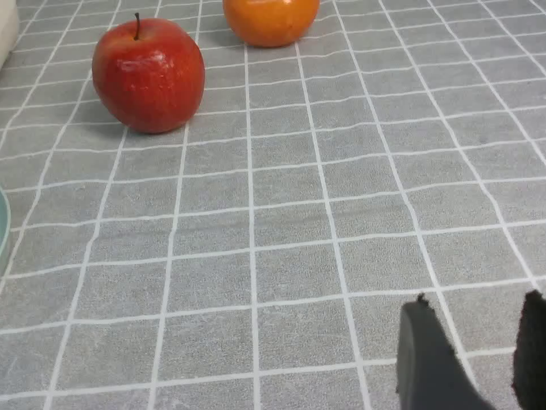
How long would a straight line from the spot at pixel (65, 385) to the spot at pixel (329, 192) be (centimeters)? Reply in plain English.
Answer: Between the spot at pixel (65, 385) and the spot at pixel (329, 192), the distance is 18.6 cm.
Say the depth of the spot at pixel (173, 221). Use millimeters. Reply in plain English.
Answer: The spot at pixel (173, 221) lies at roughly 323 mm from the camera.
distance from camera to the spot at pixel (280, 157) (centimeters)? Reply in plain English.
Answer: The distance between the lens and the spot at pixel (280, 157) is 36.4 cm.
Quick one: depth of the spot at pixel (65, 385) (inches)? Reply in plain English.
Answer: The spot at pixel (65, 385) is at a depth of 9.6 in.
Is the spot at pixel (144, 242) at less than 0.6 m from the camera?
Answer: Yep.
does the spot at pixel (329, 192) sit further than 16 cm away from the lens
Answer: Yep.
